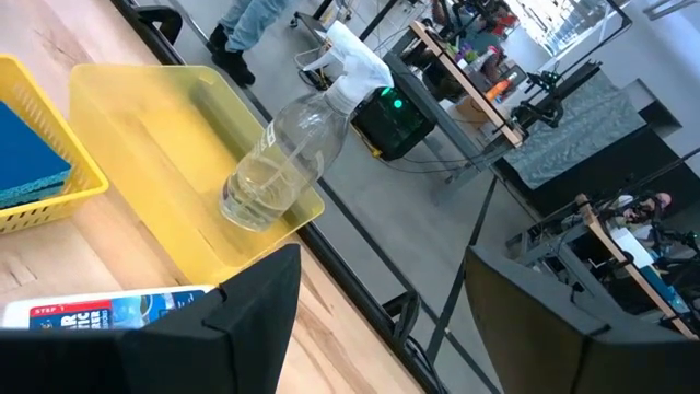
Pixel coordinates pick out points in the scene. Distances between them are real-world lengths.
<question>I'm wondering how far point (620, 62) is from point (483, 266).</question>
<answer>roughly 5.75 meters</answer>
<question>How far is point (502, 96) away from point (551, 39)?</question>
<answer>roughly 1.40 meters</answer>
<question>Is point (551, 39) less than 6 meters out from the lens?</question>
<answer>yes</answer>
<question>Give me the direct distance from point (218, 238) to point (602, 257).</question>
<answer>roughly 3.39 meters</answer>
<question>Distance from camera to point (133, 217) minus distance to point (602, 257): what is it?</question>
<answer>roughly -2.56 meters</answer>
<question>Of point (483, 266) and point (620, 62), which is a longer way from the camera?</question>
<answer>point (620, 62)</answer>
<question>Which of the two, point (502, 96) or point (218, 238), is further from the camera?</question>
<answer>point (502, 96)</answer>
